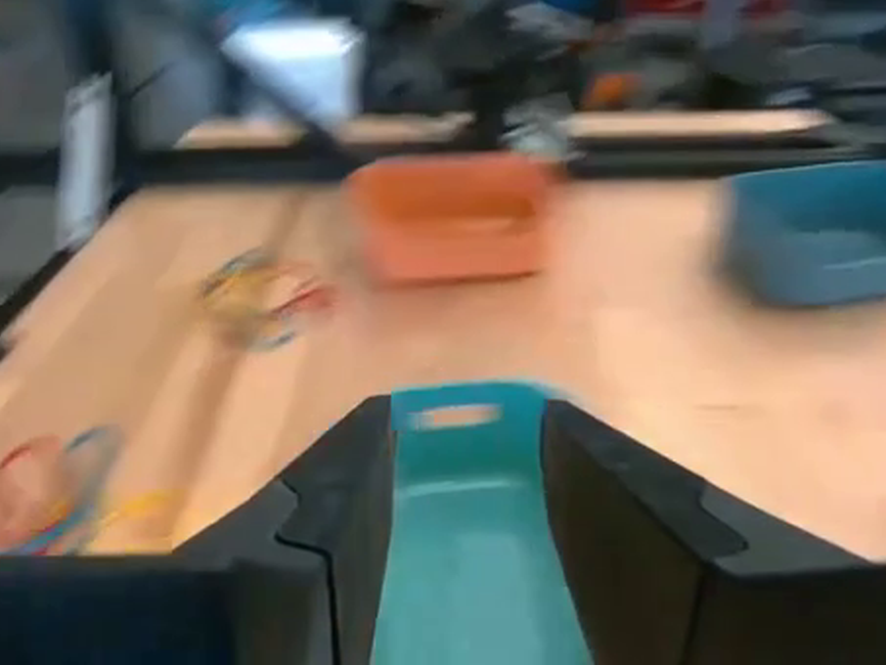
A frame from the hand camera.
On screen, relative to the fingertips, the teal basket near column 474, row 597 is lower.
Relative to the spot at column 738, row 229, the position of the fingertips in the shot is lower.
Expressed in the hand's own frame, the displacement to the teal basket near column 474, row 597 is 1.8 centimeters right, 15.3 centimeters down and 11.8 centimeters forward.
